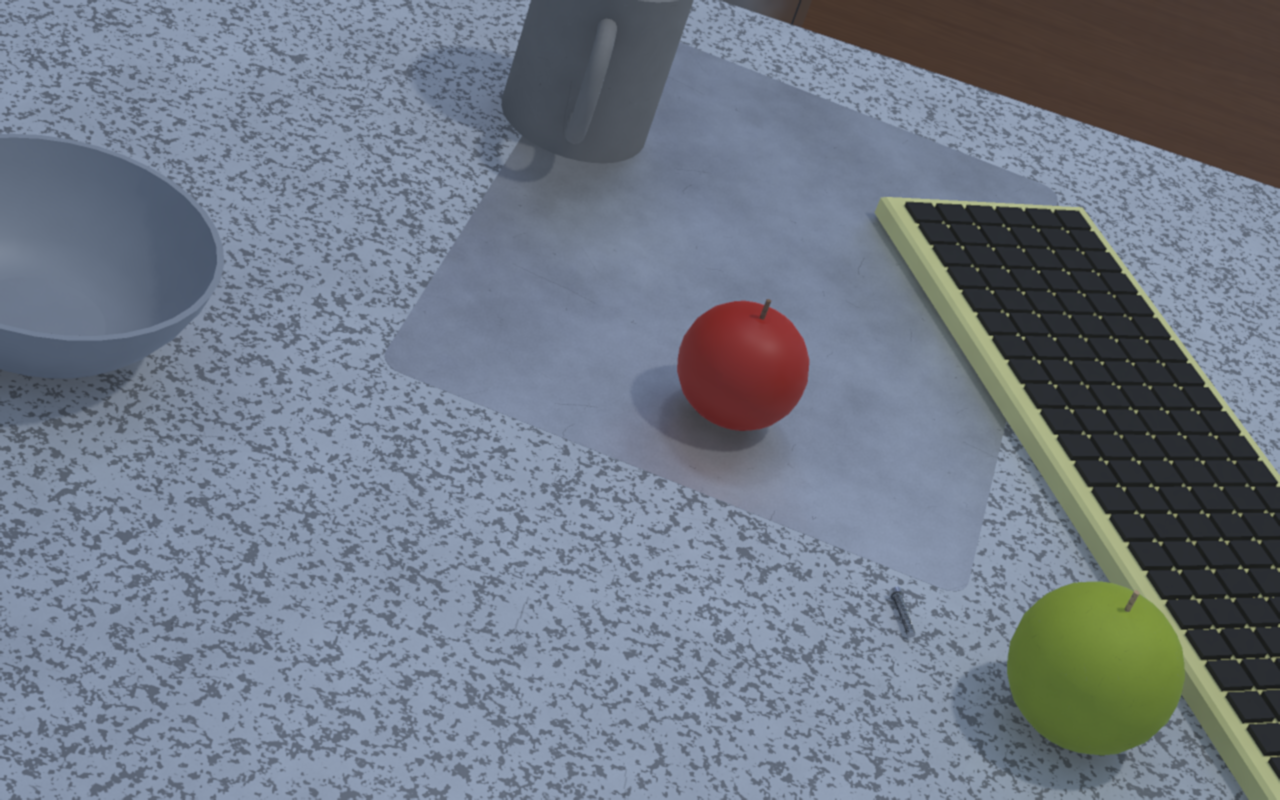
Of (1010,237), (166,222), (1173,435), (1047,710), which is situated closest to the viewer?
(1047,710)

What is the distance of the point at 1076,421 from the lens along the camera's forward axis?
48.16 inches

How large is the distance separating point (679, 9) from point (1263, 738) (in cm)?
46.8

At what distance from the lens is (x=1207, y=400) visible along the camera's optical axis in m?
1.273

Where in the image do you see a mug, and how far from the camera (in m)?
(592,74), 1.243 m

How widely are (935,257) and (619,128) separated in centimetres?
17.8

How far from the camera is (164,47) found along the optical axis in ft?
4.212

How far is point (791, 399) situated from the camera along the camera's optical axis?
1144 mm

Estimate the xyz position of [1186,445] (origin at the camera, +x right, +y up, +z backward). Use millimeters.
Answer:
(269, -22, -1235)

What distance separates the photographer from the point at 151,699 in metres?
0.931

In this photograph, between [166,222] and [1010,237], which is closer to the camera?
[166,222]

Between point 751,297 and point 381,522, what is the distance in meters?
0.287

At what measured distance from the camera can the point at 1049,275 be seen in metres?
1.325

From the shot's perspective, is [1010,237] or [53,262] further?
[1010,237]

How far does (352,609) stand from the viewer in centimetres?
100.0

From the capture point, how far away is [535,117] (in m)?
1.306

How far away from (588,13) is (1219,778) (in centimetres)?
48.8

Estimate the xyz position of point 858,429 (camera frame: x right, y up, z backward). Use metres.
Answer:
(0.104, -0.014, -1.196)
